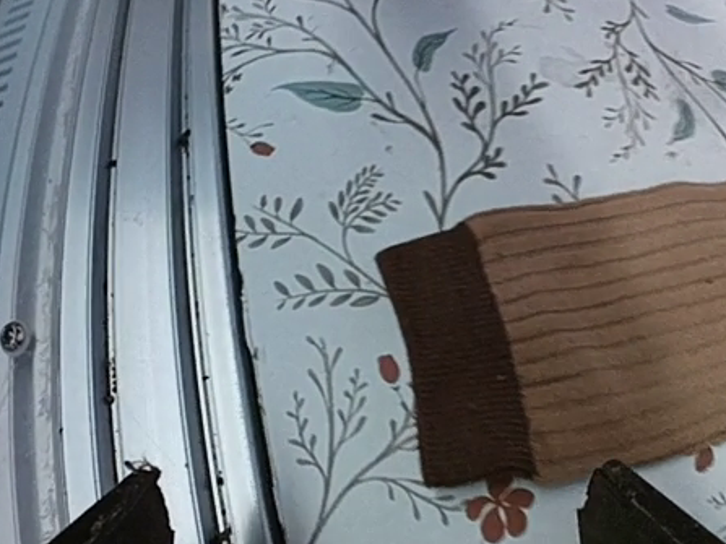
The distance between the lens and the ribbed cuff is 5.2 inches.
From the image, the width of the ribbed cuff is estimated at 1.0 inches.
